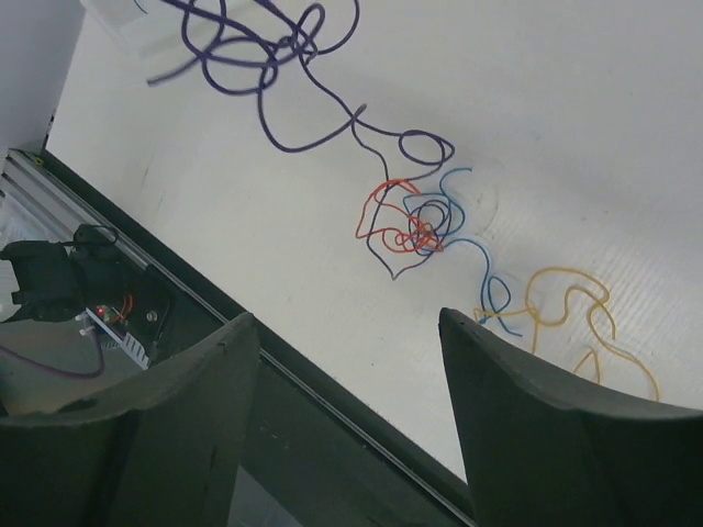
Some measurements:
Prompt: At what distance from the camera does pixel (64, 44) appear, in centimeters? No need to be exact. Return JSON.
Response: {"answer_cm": 62}

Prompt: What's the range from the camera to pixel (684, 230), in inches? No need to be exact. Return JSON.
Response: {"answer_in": 13}

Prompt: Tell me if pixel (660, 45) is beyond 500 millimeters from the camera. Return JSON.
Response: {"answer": false}

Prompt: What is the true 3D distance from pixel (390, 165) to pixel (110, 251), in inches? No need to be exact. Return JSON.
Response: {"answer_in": 15}

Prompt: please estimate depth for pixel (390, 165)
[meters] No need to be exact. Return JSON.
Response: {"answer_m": 0.42}

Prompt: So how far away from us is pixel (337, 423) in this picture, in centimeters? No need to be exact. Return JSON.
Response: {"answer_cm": 45}

